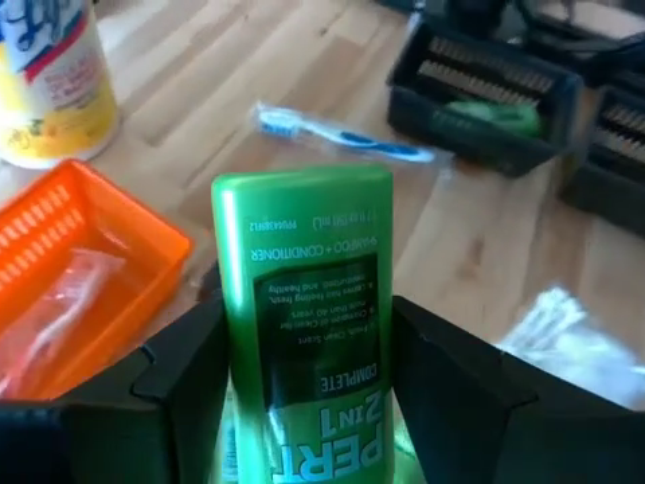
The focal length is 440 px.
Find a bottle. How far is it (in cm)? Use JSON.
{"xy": [308, 323], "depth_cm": 8.5}
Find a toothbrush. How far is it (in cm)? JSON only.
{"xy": [343, 132], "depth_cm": 39.8}
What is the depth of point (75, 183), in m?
0.299
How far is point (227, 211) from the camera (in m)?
0.083
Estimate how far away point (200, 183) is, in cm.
36.0
